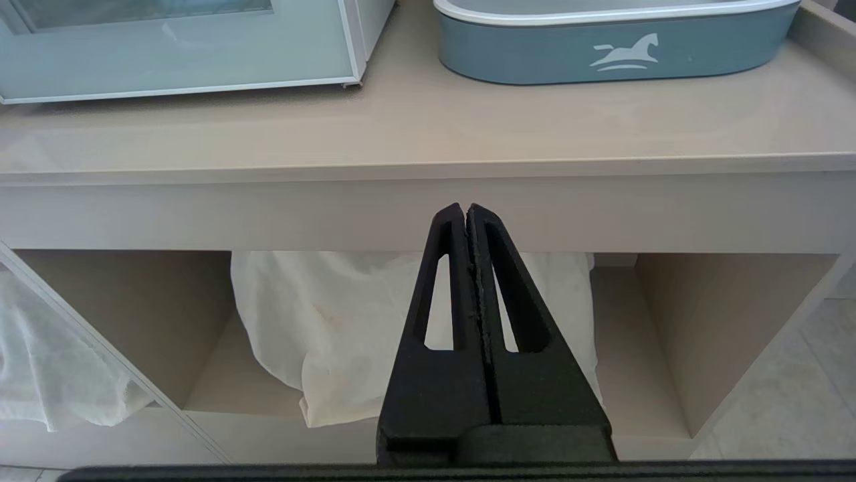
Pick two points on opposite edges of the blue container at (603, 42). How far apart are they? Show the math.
Real span ~ 30.3 cm
Edge pixels: (441, 42), (782, 42)
Span in pixels = 782 - 441 = 341 px
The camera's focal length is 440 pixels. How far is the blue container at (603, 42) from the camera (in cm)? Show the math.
Distance from the camera = focal length * real span / span in pixels = 440 * 30.3 / 341 = 39.1 cm
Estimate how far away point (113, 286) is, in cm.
59.6
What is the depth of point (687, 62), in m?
0.376
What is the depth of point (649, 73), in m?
0.385
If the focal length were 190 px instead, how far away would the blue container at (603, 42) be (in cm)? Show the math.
Distance from the camera = focal length * real span / span in pixels = 190 * 30.3 / 341 = 16.9 cm
